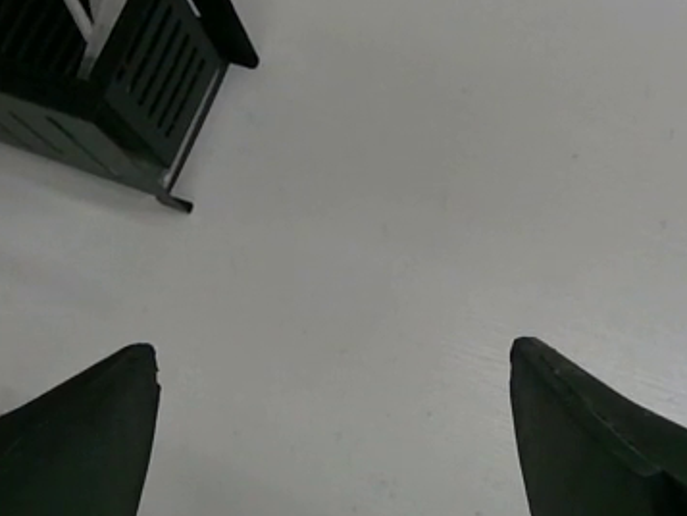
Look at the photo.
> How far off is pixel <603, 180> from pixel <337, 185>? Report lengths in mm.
151 millimetres.
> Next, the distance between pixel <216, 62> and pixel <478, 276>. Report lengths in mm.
196 millimetres.
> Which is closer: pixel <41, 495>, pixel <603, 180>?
Pixel <41, 495>.
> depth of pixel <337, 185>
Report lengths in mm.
446 millimetres.
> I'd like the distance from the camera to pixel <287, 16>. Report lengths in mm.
481 millimetres.
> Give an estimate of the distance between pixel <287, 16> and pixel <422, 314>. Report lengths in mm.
209 millimetres.
